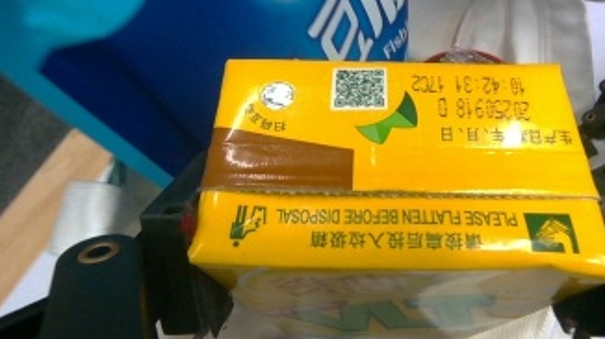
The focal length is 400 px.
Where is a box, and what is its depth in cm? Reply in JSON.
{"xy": [401, 225], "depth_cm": 6.7}
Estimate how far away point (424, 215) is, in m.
0.067
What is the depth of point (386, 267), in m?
0.064
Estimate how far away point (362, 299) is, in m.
0.082
